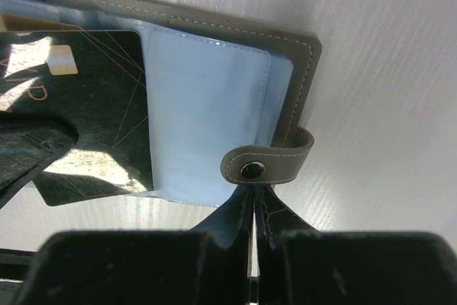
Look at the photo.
Is the black card found on the right side of the jaws from the camera's view? Answer yes or no.
No.
Estimate how far from the lens the black card is. Give it in cm.
Roughly 10.4 cm.
